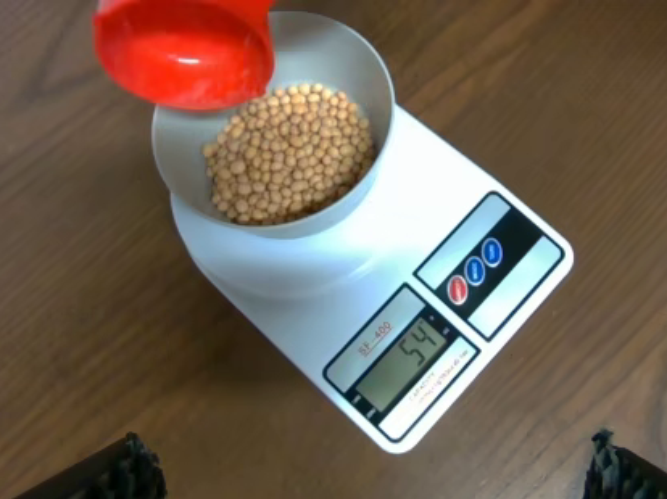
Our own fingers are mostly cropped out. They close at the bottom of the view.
1. Which way is the display from the gripper, left or right?
Right.
2. to point at the bowl at column 324, row 53 how must the gripper move in left right and up down
[centimetres]
2.8 cm to the left / 6.3 cm up.
3. left or right to line up w/ the red scoop?
Left.
4. lateral delta fingertips to the white scale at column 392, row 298
[centimetres]
0.9 cm to the right.
5. Which one, up or down in the camera frame, makes the tool point straight at the red scoop?
Up.
